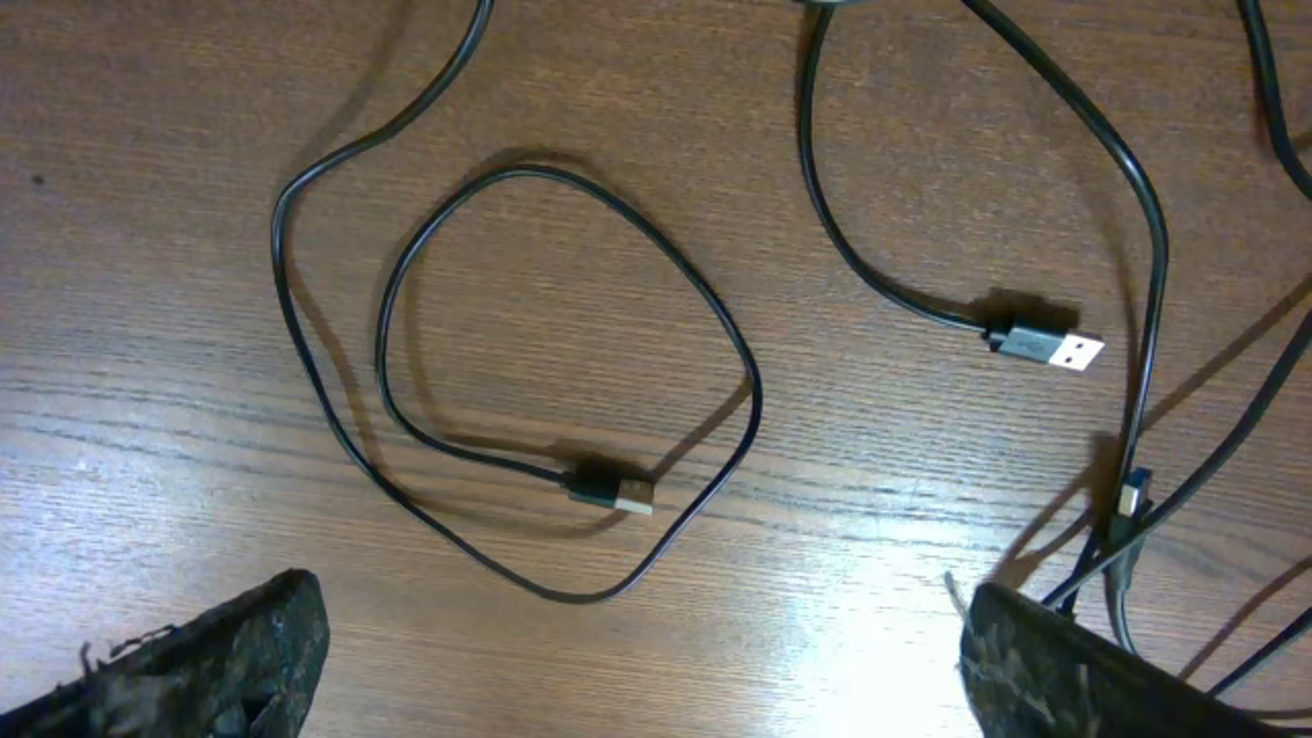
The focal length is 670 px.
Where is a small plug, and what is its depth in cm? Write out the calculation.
Position in the image: (599, 484)
Edges: (567, 477), (652, 493)
Size in pixels = √((652 - 567)² + (493 - 477)²) = 86 px
Actual size ≈ 3.0 cm
Depth = focal length · actual size / size in pixels = 670 · 3.0 / 86 = 23.4 cm
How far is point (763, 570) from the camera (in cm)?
24.9
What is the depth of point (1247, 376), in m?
0.219
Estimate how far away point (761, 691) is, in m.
0.267
